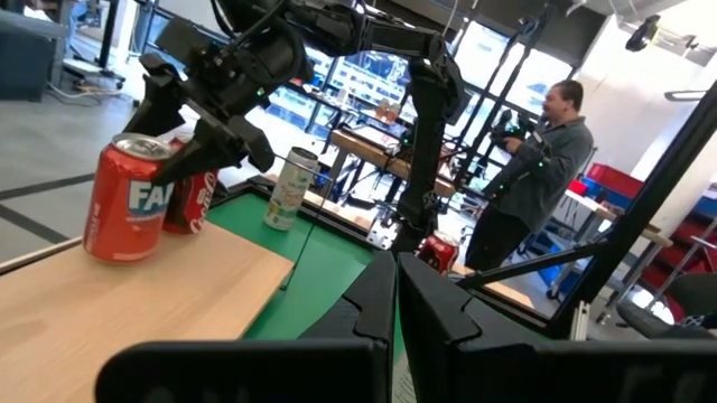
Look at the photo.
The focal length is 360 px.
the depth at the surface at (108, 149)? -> ~13.2 in
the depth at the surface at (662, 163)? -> ~25.7 in
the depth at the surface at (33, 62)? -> ~111.1 in
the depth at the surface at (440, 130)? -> ~25.2 in
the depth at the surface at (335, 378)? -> ~1.4 in
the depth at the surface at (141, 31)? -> ~173.3 in
